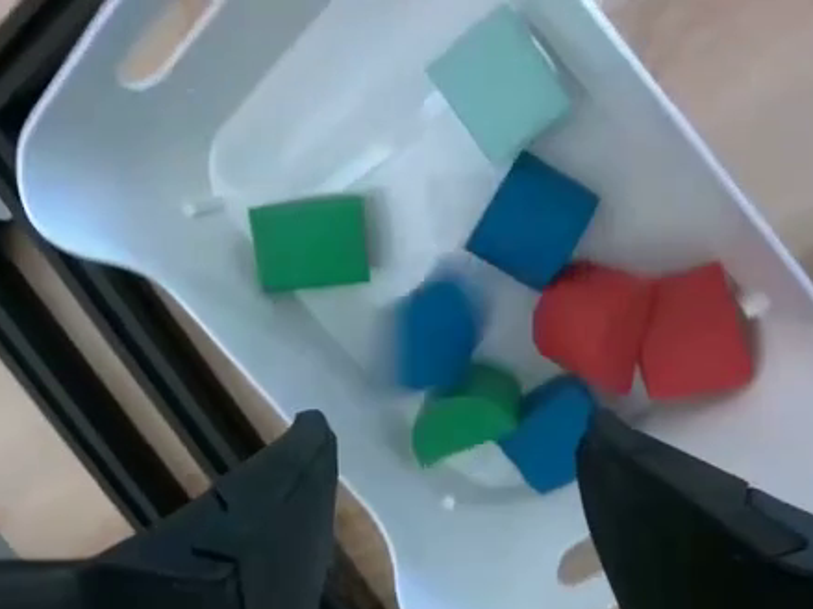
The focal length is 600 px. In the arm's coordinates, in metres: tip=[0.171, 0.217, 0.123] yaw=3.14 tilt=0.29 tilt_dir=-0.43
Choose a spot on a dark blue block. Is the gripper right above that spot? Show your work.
Dark blue block: at (437, 313)
Going straight down, the gripper lands at: (513, 318)
Gap right in the picture: about -0.025 m
Gap up in the picture: about 0.003 m
Picture right, in the arm's axes = (cos(yaw), sin(yaw)) = (cos(3.14), sin(3.14)) = (-1.000, 0.002)
Picture up, in the arm's axes = (-sin(yaw), cos(yaw)) = (-0.002, -1.000)
Move = gap right * picture right + gap up * picture up = -0.025 * (-1.000, 0.002) + 0.003 * (-0.002, -1.000) = (0.025, -0.003) m
Target = tip + move = (0.171, 0.217) + (0.025, -0.003) = (0.196, 0.214) m
Length of the move = sqrt(0.025^2 + (-0.003)^2) = 0.025 m
Lined up (within 0.02 m)? 0.025 >= 0.02, so no
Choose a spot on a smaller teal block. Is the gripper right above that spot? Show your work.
Smaller teal block: at (495, 80)
Going straight down, the gripper lands at: (513, 318)
Gap right in the picture: about -0.007 m
Gap up in the picture: about 0.081 m
Picture right, in the arm's axes = (cos(yaw), sin(yaw)) = (cos(3.14), sin(3.14)) = (-1.000, 0.002)
Picture up, in the arm's axes = (-sin(yaw), cos(yaw)) = (-0.002, -1.000)
Move = gap right * picture right + gap up * picture up = -0.007 * (-1.000, 0.002) + 0.081 * (-0.002, -1.000) = (0.007, -0.081) m
Target = tip + move = (0.171, 0.217) + (0.007, -0.081) = (0.178, 0.136) m
Length of the move = sqrt(0.007^2 + (-0.081)^2) = 0.081 m
Lined up (within 0.02 m)? 0.081 >= 0.02, so no
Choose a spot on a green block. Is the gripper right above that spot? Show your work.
Green block: at (310, 230)
Going straight down, the gripper lands at: (513, 318)
Gap right in the picture: about -0.070 m
Gap up in the picture: about 0.033 m
Picture right, in the arm's axes = (cos(yaw), sin(yaw)) = (cos(3.14), sin(3.14)) = (-1.000, 0.002)
Picture up, in the arm's axes = (-sin(yaw), cos(yaw)) = (-0.002, -1.000)
Move = gap right * picture right + gap up * picture up = -0.070 * (-1.000, 0.002) + 0.033 * (-0.002, -1.000) = (0.070, -0.033) m
Target = tip + move = (0.171, 0.217) + (0.070, -0.033) = (0.241, 0.184) m
Length of the move = sqrt(0.070^2 + (-0.033)^2) = 0.077 m
Lined up (within 0.02 m)? 0.077 >= 0.02, so no
